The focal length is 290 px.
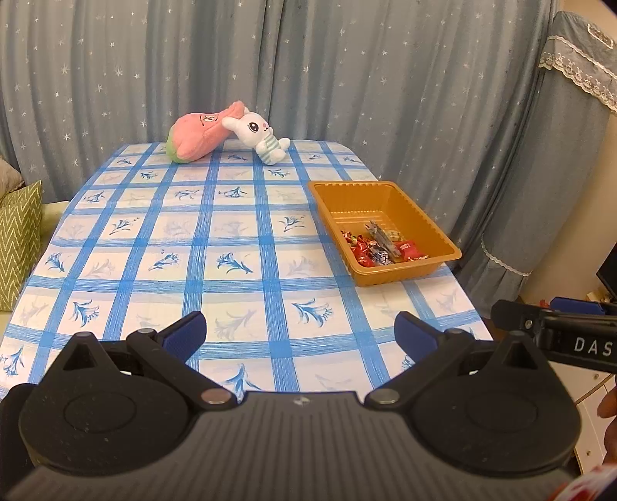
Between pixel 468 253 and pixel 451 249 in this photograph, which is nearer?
pixel 451 249

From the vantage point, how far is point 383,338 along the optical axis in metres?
0.378

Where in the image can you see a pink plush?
(197, 133)

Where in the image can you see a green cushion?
[19, 239]

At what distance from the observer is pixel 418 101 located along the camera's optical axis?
101.7 centimetres

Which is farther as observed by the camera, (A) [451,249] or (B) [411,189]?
(B) [411,189]

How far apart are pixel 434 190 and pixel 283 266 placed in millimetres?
1063

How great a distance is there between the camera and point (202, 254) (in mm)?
468

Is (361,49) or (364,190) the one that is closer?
(364,190)

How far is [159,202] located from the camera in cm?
56.9

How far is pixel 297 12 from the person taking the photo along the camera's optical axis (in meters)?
0.702

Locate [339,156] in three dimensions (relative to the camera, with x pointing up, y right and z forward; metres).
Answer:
(0.278, 0.123, 0.879)

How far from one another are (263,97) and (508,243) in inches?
49.27

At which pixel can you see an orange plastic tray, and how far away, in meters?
[424, 222], 0.523 meters

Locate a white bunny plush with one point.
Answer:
(258,135)

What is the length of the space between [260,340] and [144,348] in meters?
0.294

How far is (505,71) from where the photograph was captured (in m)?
0.817

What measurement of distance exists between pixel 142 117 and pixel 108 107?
5.67 inches

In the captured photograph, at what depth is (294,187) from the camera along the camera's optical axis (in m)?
0.683

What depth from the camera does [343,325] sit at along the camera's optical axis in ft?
1.280

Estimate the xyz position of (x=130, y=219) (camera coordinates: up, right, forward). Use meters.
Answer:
(0.050, -0.347, 0.516)
